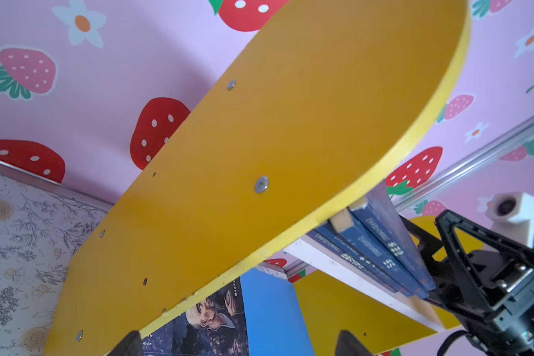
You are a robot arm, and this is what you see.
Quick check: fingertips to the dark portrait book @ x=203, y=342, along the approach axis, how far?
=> Still 15.2 centimetres.
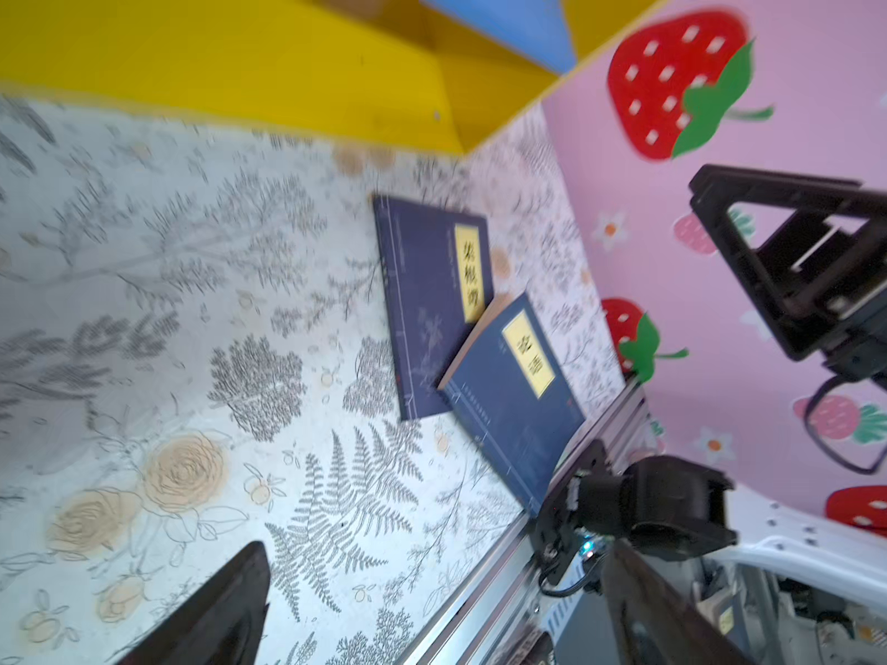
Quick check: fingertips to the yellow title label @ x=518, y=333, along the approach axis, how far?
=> Still 27.9 centimetres.
